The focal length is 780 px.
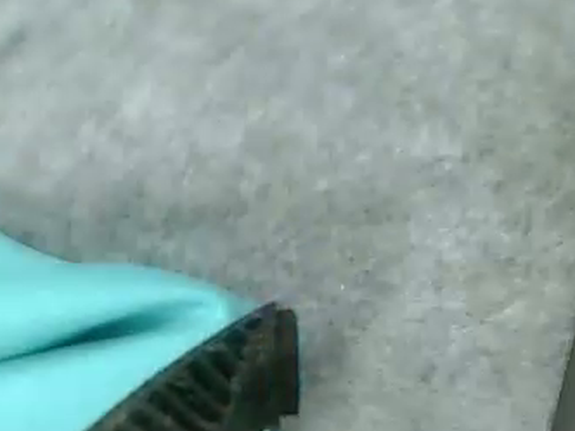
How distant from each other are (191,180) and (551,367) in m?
0.097

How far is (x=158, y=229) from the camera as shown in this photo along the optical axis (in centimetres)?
18.3

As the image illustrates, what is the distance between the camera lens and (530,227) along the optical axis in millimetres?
179

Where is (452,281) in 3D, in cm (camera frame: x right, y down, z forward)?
(3.9, 1.5, 18.2)

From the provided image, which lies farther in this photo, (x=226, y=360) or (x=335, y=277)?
(x=335, y=277)

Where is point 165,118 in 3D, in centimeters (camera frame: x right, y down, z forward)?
(-2.7, -2.2, 17.8)

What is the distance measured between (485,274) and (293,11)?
0.244ft

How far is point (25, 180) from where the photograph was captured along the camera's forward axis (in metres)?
0.182

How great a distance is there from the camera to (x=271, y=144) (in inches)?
7.01

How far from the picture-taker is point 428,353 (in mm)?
187

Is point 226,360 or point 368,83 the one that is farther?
point 368,83

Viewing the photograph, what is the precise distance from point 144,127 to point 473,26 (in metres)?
0.076

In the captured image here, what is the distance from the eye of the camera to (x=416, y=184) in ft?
0.585

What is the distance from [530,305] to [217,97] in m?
0.088

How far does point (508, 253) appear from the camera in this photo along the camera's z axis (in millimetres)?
181

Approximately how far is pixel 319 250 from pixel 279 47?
47mm

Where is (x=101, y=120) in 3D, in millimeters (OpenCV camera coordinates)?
(-41, -21, 179)

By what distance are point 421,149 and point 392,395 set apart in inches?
2.37

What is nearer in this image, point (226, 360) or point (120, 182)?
point (226, 360)

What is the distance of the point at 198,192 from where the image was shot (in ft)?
0.594

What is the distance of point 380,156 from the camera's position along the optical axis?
0.177 meters
